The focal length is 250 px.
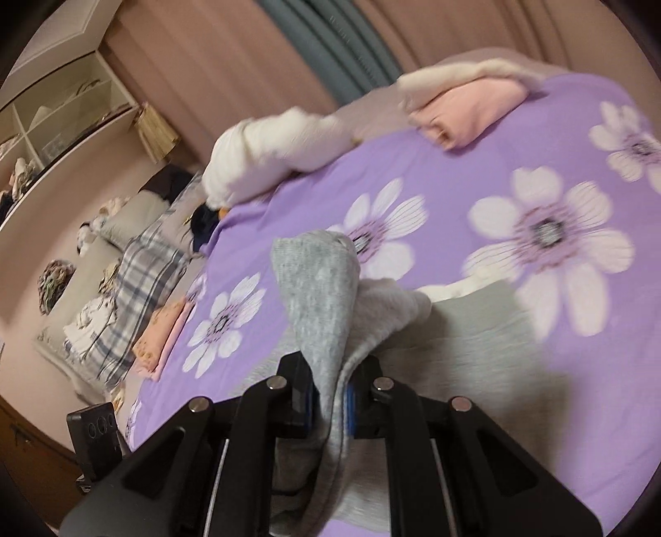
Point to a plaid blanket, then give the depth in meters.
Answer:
(127, 298), 0.776 meters

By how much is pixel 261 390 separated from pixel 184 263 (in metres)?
1.129

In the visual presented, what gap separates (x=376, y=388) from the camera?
0.259 feet

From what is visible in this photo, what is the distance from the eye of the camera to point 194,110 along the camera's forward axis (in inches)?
47.72

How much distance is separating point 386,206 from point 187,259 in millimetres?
956

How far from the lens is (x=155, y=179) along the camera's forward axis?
4.231 feet

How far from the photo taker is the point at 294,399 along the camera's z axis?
0.253 ft

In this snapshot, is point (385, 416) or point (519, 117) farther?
point (519, 117)

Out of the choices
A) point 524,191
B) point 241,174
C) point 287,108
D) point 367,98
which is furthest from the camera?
point 287,108

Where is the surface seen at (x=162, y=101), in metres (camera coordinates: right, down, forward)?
(-1.146, -1.142, 1.138)

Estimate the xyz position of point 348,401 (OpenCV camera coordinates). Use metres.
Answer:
(0.006, 0.047, 0.082)

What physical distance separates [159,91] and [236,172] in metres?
1.442

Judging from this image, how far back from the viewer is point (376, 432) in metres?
0.070

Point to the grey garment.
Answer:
(318, 301)

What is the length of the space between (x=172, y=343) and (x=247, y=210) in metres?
0.423

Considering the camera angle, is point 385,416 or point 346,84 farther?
point 346,84

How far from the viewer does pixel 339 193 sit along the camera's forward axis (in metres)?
0.512

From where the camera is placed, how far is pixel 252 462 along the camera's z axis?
47 mm

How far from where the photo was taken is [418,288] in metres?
0.278
